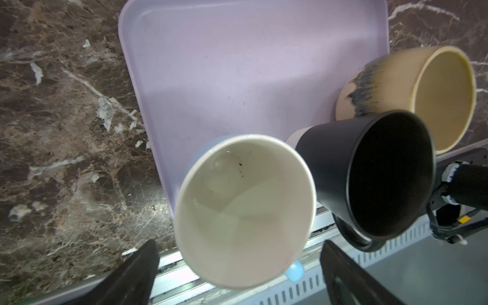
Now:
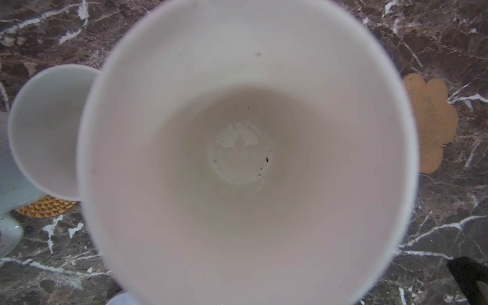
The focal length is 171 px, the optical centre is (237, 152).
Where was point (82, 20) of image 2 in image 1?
out of view
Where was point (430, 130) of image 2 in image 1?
out of view
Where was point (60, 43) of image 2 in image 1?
out of view
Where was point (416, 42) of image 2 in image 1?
out of view
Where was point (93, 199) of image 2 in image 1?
moved
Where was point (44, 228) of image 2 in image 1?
out of view
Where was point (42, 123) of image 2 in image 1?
out of view
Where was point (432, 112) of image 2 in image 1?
out of view
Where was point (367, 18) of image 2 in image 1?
out of view
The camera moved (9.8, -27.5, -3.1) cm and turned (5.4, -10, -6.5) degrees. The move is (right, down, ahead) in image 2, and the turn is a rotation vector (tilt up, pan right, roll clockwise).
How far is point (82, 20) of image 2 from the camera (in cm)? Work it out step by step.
Same point in image 1: out of view, so can't triangulate
Estimated depth ~ 20.0 cm
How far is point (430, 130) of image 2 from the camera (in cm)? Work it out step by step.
Same point in image 1: out of view, so can't triangulate
Estimated depth ~ 23.0 cm
